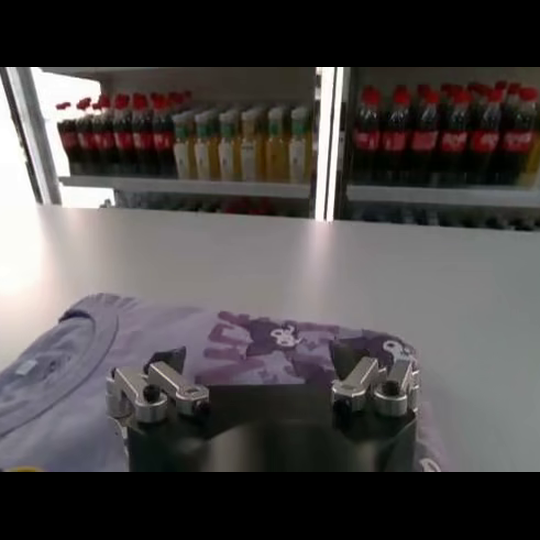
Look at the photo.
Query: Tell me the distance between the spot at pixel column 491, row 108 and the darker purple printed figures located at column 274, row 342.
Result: 0.901 metres.
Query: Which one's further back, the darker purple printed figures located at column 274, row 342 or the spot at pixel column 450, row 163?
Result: The spot at pixel column 450, row 163.
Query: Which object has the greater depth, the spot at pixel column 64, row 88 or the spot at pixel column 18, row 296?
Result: The spot at pixel column 64, row 88.
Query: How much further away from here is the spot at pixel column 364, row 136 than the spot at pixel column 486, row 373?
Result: 0.681 metres.
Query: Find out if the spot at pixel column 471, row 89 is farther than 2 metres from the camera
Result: No.
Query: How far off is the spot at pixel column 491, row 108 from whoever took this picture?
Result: 0.879 metres.
